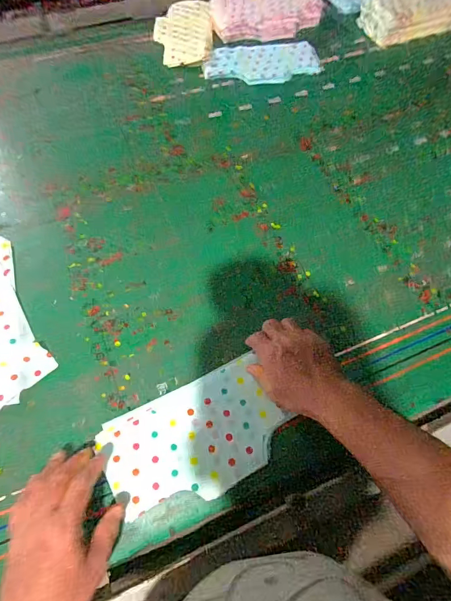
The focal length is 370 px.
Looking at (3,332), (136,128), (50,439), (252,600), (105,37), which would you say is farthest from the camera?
(105,37)

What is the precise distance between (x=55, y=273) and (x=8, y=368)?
0.175 m

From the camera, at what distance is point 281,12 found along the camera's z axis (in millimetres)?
1021

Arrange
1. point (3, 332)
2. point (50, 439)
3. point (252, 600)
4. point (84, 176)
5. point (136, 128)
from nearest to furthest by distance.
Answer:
point (252, 600) → point (50, 439) → point (3, 332) → point (84, 176) → point (136, 128)

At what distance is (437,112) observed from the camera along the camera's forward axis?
89.8 cm

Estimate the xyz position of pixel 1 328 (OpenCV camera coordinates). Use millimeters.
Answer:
(-348, 43, 571)

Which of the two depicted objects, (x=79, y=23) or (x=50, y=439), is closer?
(x=50, y=439)

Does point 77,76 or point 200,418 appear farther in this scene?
point 77,76

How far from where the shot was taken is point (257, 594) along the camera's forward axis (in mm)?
315

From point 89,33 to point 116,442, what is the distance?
43.39 inches

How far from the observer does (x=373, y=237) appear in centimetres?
68.6

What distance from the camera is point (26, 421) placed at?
51.5 cm

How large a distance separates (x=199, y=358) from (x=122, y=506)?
0.728 feet

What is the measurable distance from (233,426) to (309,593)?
22.2 cm

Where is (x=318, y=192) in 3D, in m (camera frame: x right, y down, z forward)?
(0.190, -0.219, 0.747)

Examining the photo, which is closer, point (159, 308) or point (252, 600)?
point (252, 600)

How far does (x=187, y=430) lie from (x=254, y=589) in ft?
0.695

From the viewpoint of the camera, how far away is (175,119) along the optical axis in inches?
33.85

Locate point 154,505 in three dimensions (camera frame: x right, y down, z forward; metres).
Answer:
(-0.089, 0.259, 0.464)

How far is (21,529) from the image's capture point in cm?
36.9

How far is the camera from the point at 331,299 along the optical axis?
62.0 centimetres

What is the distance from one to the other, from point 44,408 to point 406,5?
1327mm

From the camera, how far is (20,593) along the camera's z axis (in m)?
0.336
